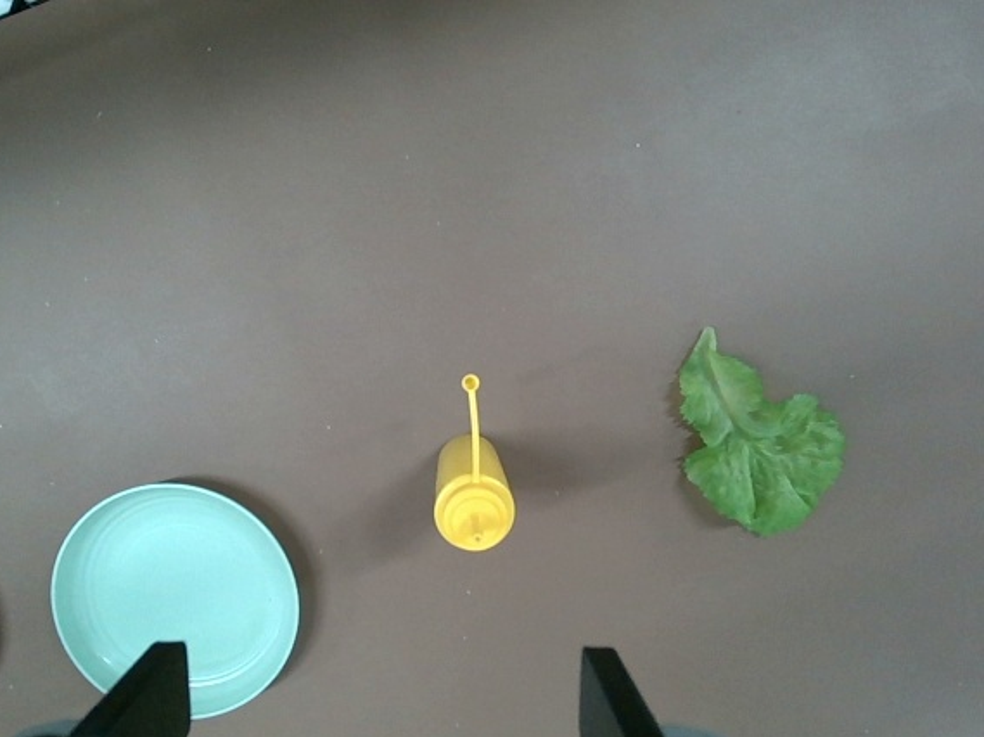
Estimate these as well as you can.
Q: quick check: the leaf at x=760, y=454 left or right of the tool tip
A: right
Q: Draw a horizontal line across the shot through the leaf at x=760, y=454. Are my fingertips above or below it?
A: below
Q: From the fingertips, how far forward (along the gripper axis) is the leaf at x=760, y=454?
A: ~35.3 cm
